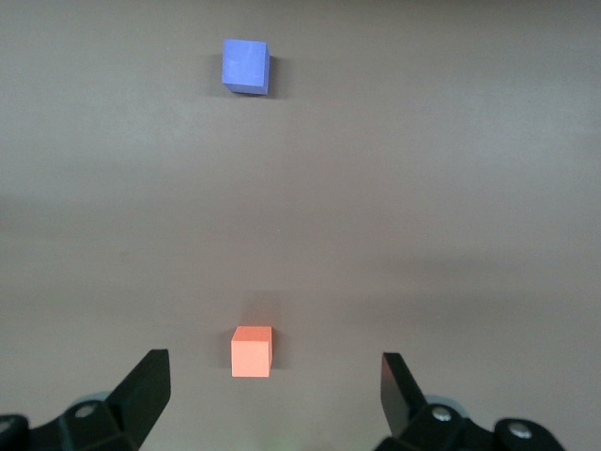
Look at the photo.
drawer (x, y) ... not in frame
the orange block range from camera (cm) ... 58.6
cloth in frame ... no
